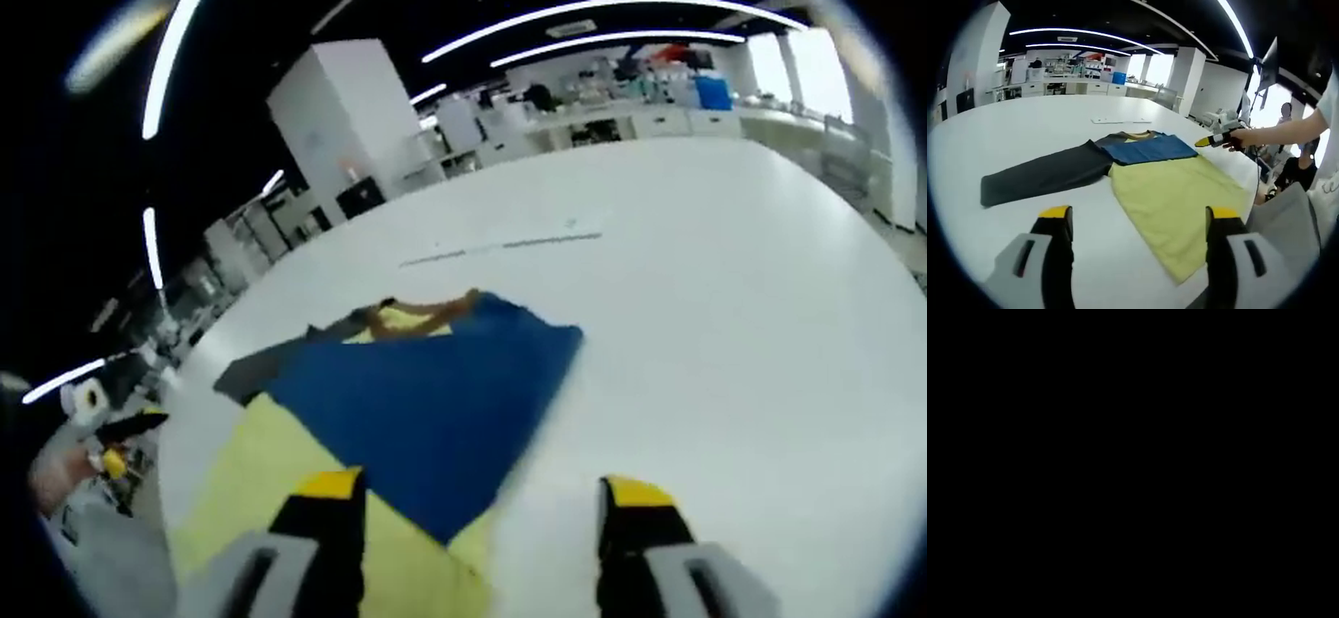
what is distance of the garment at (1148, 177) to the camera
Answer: approximately 303 mm
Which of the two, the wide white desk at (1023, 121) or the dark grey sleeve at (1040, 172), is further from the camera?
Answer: the wide white desk
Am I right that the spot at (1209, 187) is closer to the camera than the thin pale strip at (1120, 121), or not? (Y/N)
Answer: Y
